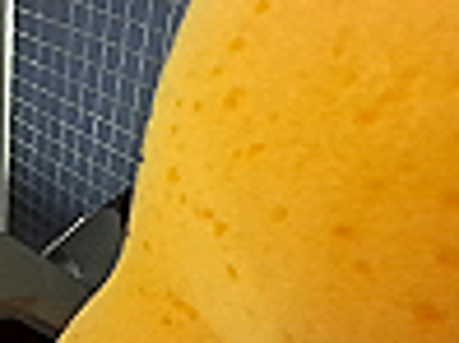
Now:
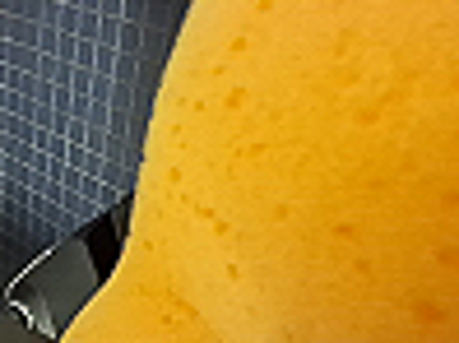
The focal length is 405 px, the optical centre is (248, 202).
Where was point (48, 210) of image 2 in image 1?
[77, 187]
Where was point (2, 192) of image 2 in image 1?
[34, 169]
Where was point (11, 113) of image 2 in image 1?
[42, 90]
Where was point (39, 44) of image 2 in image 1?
[70, 21]
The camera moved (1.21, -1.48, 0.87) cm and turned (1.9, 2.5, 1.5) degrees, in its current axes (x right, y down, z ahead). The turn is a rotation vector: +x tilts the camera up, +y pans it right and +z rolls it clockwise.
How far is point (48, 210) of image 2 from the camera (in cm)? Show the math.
Match in image 1: (77, 187)
Lens distortion: small
Without the rotation = (77, 187) rotated by (-1.9, -2.5, -1.5) degrees = (56, 205)
Disparity in x = 56 - 48 = 8 px, too small to triangulate
Depth ≈ 90.1 cm
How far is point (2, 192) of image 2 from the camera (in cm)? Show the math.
Match in image 1: (34, 169)
Lens distortion: small
Without the rotation = (34, 169) rotated by (-1.9, -2.5, -1.5) degrees = (11, 188)
Disparity in x = 11 - 2 = 9 px, too small to triangulate
Depth ≈ 97.5 cm
